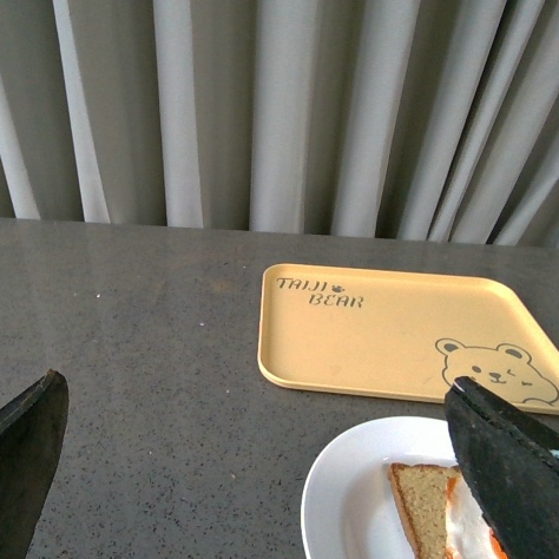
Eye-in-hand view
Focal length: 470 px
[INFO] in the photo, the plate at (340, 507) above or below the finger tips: below
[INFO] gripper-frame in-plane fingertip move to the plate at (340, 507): right by 0.079 m, then down by 0.220 m
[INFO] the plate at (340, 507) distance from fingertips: 0.264 m
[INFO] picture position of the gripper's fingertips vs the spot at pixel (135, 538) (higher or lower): higher
